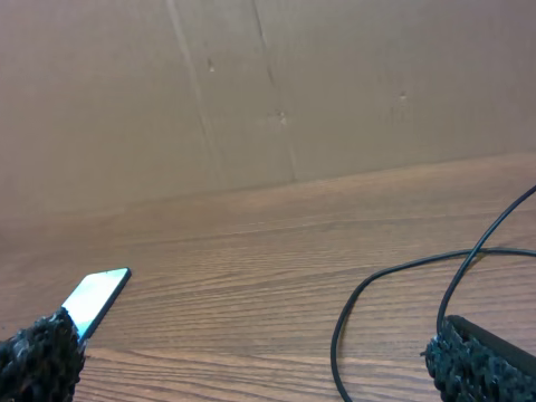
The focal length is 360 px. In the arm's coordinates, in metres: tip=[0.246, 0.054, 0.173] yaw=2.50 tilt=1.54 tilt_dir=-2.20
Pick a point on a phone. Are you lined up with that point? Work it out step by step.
Phone: at (89, 302)
Spot straight below the gripper: below the image
Error right in the image ≈ -0.285 m
Error up in the image ≈ 0.289 m
Image right, in the arm's axes = (cos(yaw), sin(yaw)) = (cos(2.50), sin(2.50)) = (-0.801, 0.598)
Image up, in the arm's axes = (-sin(yaw), cos(yaw)) = (-0.598, -0.801)
Move = error right × image right + error up × image up = -0.285 × (-0.801, 0.598) + 0.289 × (-0.598, -0.801) = (0.055, -0.402) m
New position = tip + move = (0.246, 0.054) + (0.055, -0.402) = (0.301, -0.348) m
Distance to move = √(0.055² + (-0.402)²) = 0.406 m
Lined up (within 0.02 m)? 0.406 ≥ 0.02, so no
